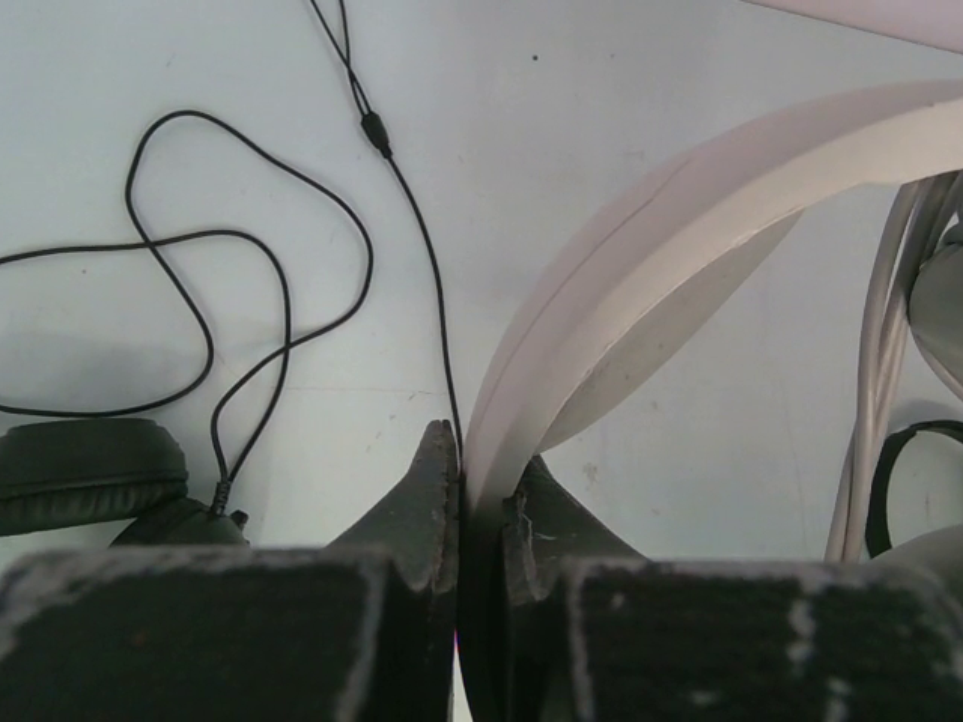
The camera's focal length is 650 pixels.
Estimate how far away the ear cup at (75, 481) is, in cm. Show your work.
Physical size: about 5.2 cm
Opposite edges: (67, 422), (82, 523)
Apparent size = sqrt((82 - 67)^2 + (523 - 422)^2) = 102 px
Distance = focal length * physical size / apparent size = 650 * 5.2 / 102 = 33.1 cm
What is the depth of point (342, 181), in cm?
47.0
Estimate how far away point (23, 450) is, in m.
0.313
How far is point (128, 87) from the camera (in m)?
0.453
